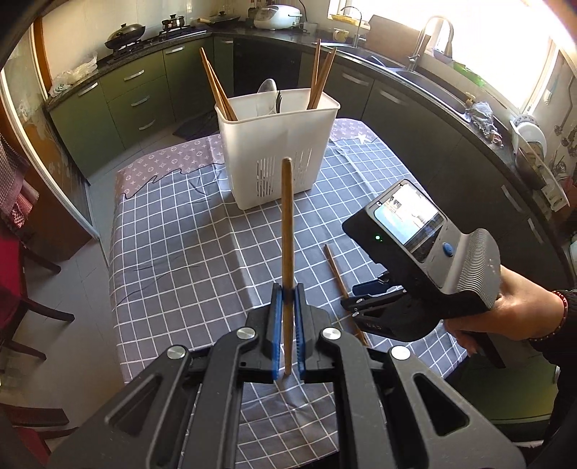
<question>Is the point at x=270, y=354 nearer the camera than the plain brown wooden chopstick at pixel x=287, y=230 is? Return a boolean.</question>
<answer>True</answer>
<question>What distance separates the grey checked tablecloth at pixel x=173, y=230 from the camera?</question>
<answer>301 millimeters</answer>
<question>What's the camera depth reading for the point at x=450, y=295?</question>
<answer>105 millimeters</answer>
<question>How far into the scene is the white slotted utensil holder at pixel x=277, y=144, counting from the camera?</question>
<answer>244 millimeters</answer>
<question>What distance separates the point at x=327, y=388 from the camera?</question>
<answer>215 millimeters</answer>
<question>Estimate the camera's range to the point at x=406, y=356.</question>
<answer>62 millimeters</answer>
<question>Can you tell how far the point at x=281, y=107 is from the camera?</question>
<answer>254 millimeters</answer>
